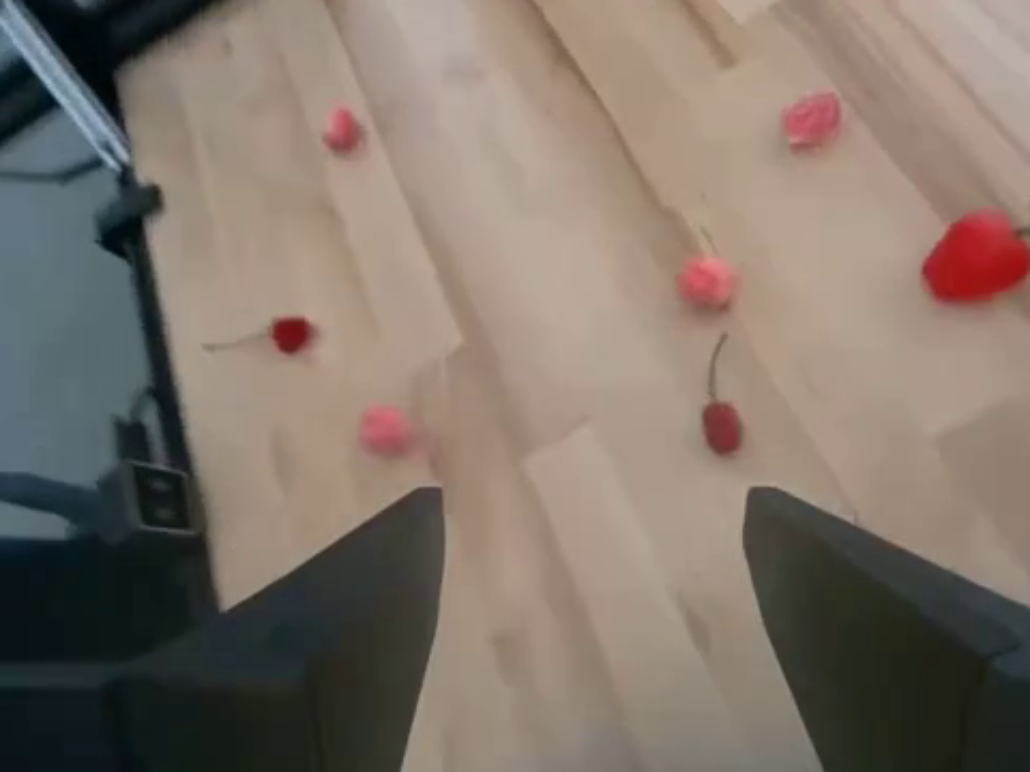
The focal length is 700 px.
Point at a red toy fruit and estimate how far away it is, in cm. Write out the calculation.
Position in the image: (981, 260)
Opposite edges: (1001, 210), (1029, 273)
Size in pixels = √((1029 - 1001)² + (273 - 210)²) = 69 px
True size ≈ 3.1 cm
Depth = focal length · true size / size in pixels = 700 · 3.1 / 69 = 31.4 cm
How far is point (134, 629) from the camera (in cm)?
40.2
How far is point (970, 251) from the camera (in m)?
0.310
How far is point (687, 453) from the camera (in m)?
0.348
